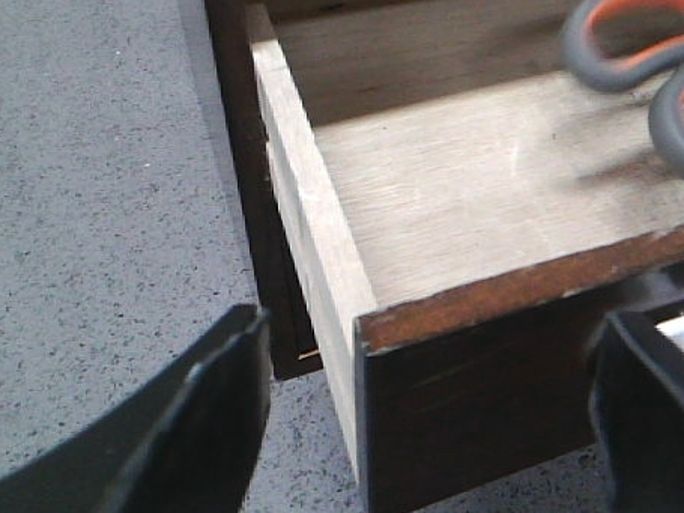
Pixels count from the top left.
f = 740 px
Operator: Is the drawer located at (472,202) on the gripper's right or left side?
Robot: Right
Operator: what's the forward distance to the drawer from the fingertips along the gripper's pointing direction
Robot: 14.7 cm
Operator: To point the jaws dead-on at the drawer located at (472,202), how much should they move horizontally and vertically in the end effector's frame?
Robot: 1.5 cm to the right, then 4.0 cm down
